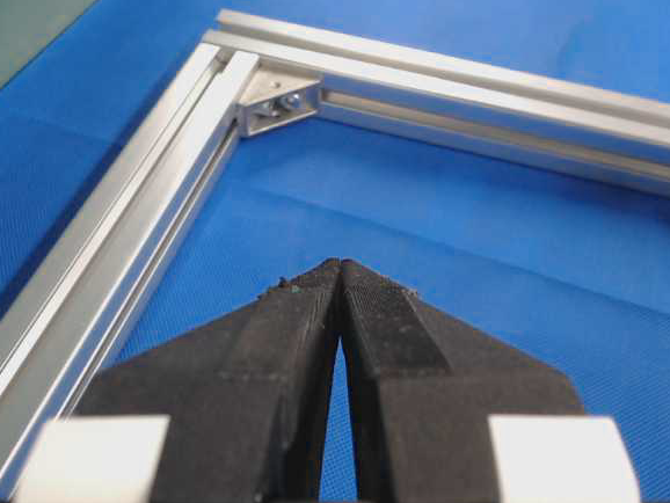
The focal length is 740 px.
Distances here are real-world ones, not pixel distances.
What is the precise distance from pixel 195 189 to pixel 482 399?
0.251 metres

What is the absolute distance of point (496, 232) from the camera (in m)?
0.310

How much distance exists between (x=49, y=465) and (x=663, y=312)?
0.887 feet

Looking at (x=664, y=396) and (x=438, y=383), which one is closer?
(x=438, y=383)

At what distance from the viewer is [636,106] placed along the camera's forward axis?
1.060 feet

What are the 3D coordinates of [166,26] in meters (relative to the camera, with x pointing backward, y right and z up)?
(-0.399, -0.091, 0.122)

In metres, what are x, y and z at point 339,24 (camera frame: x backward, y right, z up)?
(-0.407, 0.002, 0.125)

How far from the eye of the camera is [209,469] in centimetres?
6.4

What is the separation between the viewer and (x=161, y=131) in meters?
0.311

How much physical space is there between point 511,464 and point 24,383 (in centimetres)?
20.1

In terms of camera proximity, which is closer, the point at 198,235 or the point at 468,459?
the point at 468,459

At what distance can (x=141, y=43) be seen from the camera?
387mm

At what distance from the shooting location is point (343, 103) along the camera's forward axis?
348 millimetres

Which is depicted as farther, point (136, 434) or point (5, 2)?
point (5, 2)

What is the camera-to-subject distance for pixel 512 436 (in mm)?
67

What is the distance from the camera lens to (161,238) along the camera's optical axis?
11.13 inches

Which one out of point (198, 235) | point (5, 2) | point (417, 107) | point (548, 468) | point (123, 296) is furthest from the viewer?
point (5, 2)

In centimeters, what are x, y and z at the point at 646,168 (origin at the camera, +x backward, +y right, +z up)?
(-32.4, 13.7, 3.6)

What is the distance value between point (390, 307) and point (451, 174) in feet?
0.756

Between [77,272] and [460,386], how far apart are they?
213mm

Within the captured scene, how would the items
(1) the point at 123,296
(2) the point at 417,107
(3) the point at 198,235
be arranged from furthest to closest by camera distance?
(2) the point at 417,107 → (3) the point at 198,235 → (1) the point at 123,296

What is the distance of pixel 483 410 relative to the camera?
2.76 inches

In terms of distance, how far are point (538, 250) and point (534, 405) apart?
24.3 cm
